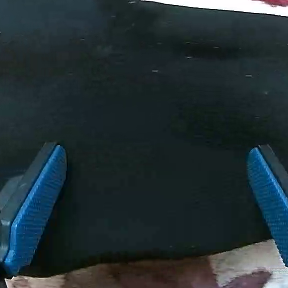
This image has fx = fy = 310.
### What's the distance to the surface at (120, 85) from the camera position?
132 millimetres

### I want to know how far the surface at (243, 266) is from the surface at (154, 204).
65 millimetres

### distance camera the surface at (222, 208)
128 millimetres

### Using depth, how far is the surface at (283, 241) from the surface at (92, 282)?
101 millimetres

